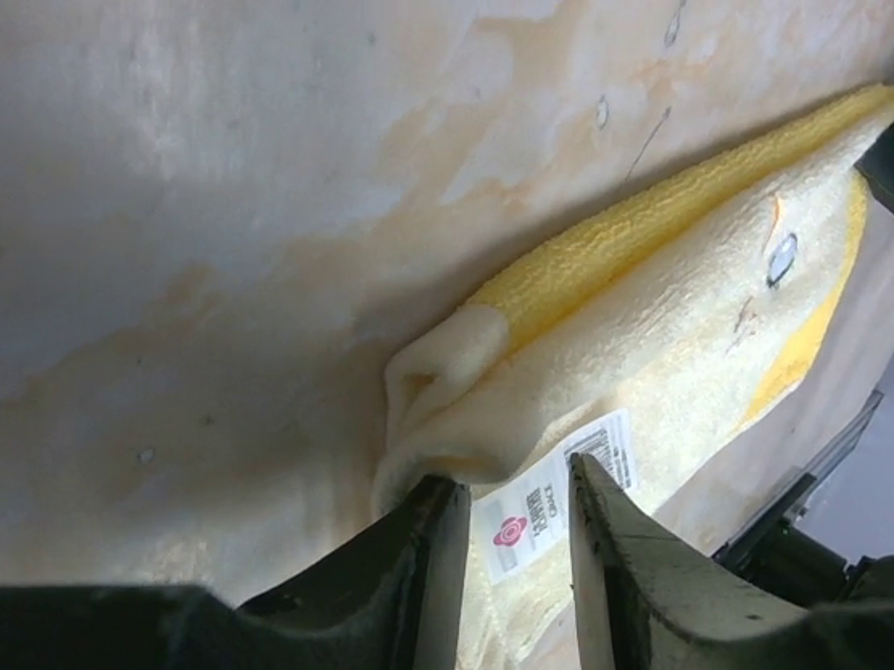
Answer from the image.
### Is the towel near (624, 350) sitting left or right of the fingertips?
Relative to the gripper, the towel near (624, 350) is on the right.

### Distance from the jaw tips to the towel near (624, 350) along the approach axis?
Ignoring sideways offset, the towel near (624, 350) is ahead of the fingertips along the gripper's pointing direction by 28 millimeters.

